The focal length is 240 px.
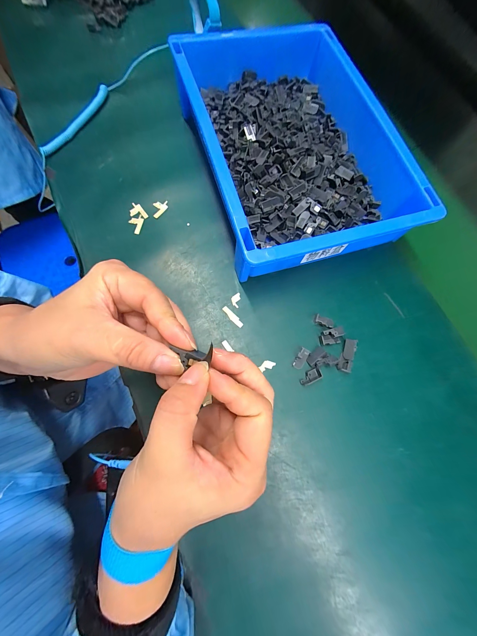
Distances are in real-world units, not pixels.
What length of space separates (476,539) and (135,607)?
28.6 cm

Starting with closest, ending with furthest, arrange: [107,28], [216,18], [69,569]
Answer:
[69,569]
[216,18]
[107,28]

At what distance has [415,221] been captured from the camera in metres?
0.226

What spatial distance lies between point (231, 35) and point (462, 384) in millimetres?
472

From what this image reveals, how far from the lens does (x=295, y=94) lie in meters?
0.325

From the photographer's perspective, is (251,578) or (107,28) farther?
(107,28)

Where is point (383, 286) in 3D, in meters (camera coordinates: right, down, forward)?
(0.168, -0.037, 0.272)

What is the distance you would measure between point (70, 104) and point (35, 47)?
0.157 meters

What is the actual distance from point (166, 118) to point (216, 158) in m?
0.190

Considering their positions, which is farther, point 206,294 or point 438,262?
point 438,262

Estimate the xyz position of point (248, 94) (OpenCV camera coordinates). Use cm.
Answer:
(1.4, -29.6, 31.3)

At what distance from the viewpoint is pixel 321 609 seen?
19.8 cm

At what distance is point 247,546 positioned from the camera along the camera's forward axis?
0.205 metres

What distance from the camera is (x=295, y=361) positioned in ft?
0.807

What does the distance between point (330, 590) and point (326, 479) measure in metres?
0.082

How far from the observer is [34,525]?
0.165 m

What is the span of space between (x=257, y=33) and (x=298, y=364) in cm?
38.5

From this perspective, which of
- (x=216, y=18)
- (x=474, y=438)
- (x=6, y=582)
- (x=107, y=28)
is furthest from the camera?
(x=107, y=28)

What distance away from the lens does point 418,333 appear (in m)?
0.258

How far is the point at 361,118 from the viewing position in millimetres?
306

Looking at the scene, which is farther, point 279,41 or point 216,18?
point 216,18

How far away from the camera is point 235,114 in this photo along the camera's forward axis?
0.296m

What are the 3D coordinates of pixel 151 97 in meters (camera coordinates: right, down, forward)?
(-0.133, -0.335, 0.360)
